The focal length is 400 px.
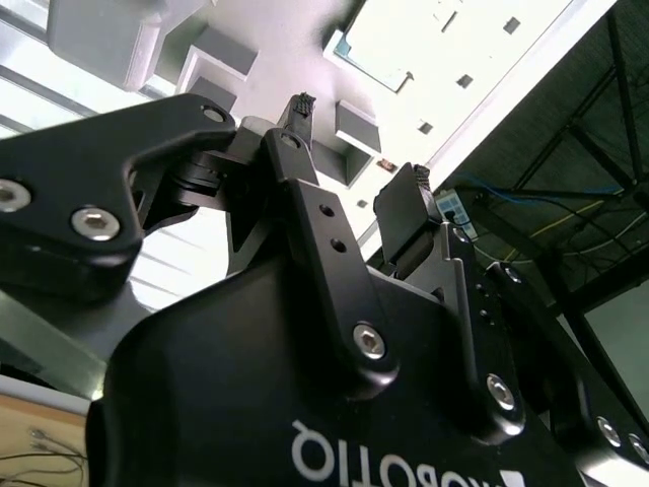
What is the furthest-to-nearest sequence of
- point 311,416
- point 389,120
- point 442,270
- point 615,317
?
point 615,317 → point 389,120 → point 442,270 → point 311,416

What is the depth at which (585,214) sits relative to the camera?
1.318m

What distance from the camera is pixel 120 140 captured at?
8.2 centimetres

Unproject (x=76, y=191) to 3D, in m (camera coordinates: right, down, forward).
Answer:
(-0.041, -0.009, 0.067)

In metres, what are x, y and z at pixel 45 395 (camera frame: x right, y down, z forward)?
(-0.620, 0.342, 0.888)

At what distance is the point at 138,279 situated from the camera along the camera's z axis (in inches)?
15.77

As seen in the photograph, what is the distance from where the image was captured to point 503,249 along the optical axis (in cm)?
140.4

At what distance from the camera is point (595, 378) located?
10.0 centimetres

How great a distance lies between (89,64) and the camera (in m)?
0.121

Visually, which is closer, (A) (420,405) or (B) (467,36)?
(A) (420,405)

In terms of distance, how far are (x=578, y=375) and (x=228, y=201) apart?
0.101 meters

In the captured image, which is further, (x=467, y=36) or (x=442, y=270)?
(x=467, y=36)

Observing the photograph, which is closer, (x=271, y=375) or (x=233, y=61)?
(x=271, y=375)

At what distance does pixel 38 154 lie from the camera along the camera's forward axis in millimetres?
69

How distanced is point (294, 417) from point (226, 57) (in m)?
0.217

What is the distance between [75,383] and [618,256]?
175.8 cm

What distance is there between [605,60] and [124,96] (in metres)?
1.177

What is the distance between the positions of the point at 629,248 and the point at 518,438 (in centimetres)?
170.6

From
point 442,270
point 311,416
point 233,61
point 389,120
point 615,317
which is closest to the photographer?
point 311,416

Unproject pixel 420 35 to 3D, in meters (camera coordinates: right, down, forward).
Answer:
(0.058, -0.122, 0.234)

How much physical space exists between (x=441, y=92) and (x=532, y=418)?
0.234 metres

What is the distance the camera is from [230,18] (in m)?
0.238

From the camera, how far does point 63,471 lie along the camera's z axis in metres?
1.040
